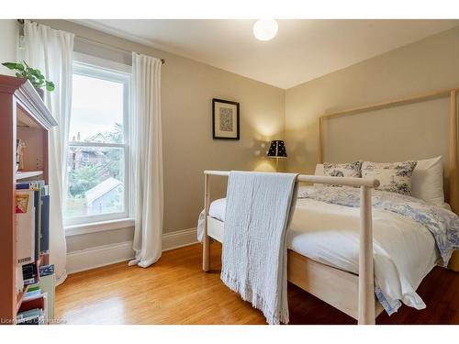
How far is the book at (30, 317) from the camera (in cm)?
94.7
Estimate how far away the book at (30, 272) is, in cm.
84.7
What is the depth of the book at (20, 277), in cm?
80.3
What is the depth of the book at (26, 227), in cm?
76.9
